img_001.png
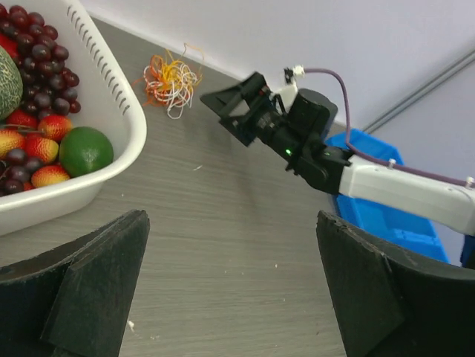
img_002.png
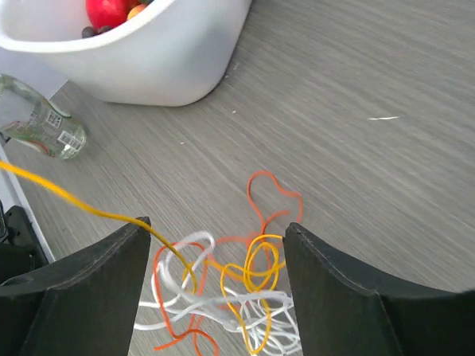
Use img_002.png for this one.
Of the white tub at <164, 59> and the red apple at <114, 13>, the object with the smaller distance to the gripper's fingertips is the white tub.
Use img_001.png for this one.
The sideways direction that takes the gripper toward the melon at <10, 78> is left.
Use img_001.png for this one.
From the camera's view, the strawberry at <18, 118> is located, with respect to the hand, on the left.
